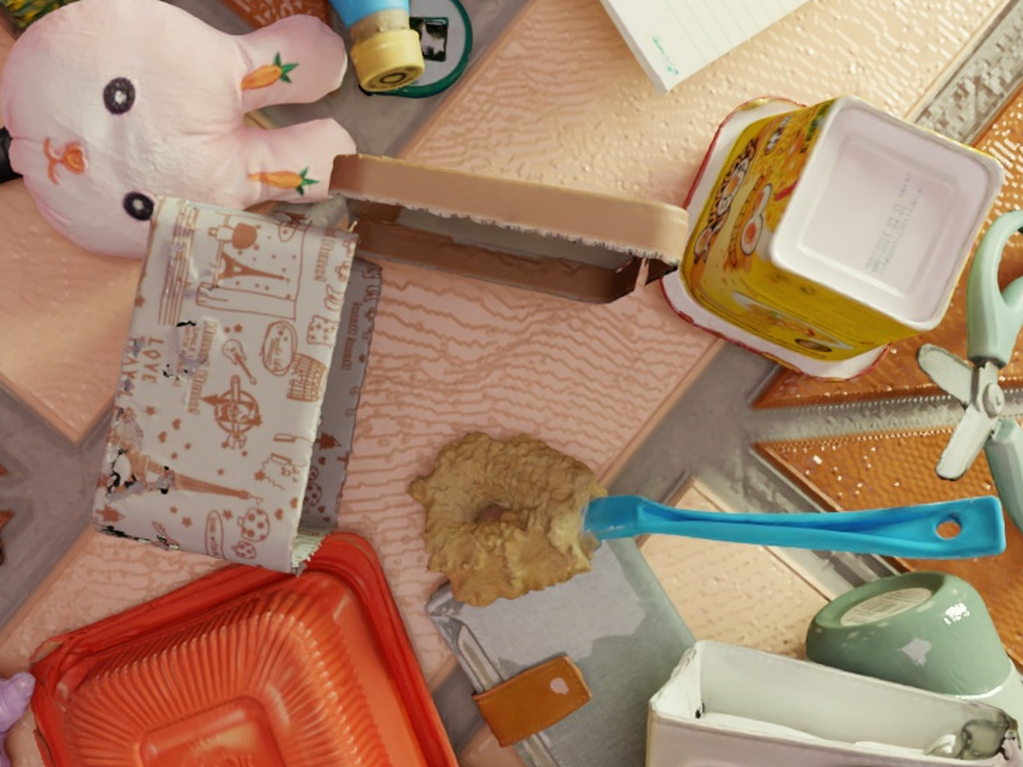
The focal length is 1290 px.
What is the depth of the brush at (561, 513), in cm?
56.3
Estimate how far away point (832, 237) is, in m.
0.507
